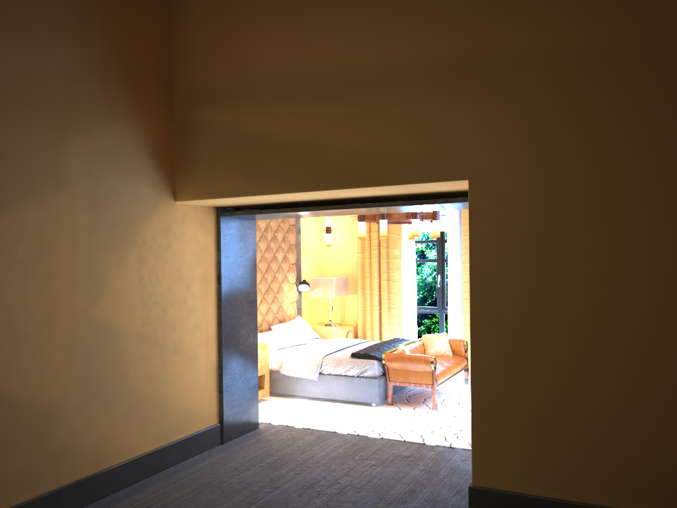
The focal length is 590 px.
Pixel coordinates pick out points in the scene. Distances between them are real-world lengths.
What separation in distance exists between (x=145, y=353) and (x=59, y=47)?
2.29 m

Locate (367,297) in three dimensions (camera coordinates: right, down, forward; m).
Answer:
(0.45, 0.49, 9.16)

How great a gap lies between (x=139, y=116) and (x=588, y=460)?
400 cm

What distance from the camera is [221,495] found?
4.23 meters

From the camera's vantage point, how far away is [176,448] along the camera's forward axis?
490 centimetres

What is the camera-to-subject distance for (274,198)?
4741 mm

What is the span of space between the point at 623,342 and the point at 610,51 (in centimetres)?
172

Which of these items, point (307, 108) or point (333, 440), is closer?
point (307, 108)

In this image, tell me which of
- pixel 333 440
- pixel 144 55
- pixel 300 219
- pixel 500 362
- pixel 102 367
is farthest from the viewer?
pixel 300 219

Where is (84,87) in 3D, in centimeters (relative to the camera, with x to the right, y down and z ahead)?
(-178, -126, 413)

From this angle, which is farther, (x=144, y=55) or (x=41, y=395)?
(x=144, y=55)

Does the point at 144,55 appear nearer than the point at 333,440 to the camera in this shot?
Yes

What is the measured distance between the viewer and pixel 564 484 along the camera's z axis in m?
3.60

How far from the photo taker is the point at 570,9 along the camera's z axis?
3.55 m

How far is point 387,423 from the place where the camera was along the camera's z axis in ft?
19.7

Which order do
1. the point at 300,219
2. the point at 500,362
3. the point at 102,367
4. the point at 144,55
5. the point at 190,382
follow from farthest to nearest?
the point at 300,219, the point at 190,382, the point at 144,55, the point at 102,367, the point at 500,362

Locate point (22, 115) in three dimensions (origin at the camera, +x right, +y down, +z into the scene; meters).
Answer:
(-1.99, -0.95, 3.70)

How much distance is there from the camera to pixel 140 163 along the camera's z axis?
181 inches

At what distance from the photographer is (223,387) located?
5435 mm

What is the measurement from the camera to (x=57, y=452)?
390 cm

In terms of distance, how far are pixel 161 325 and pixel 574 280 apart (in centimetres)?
315

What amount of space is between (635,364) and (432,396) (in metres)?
3.33

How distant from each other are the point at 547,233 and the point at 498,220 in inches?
12.1
